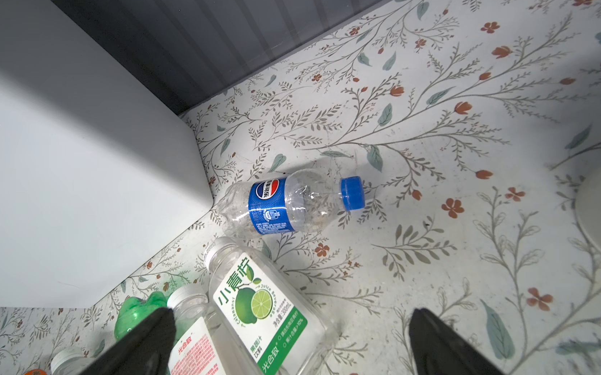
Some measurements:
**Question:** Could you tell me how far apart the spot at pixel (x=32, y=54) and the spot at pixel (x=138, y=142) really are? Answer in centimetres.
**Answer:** Roughly 10.2 centimetres in a straight line.

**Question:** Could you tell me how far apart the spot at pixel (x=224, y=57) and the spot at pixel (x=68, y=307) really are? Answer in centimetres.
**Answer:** Roughly 46.0 centimetres in a straight line.

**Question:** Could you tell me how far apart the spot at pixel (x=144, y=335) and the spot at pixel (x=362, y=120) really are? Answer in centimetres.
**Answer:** Roughly 28.7 centimetres in a straight line.

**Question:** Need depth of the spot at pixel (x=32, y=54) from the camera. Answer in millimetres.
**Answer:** About 197 millimetres from the camera.

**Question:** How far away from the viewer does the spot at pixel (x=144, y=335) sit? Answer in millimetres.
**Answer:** I'd say 77 millimetres.

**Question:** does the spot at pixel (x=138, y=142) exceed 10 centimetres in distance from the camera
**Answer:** yes

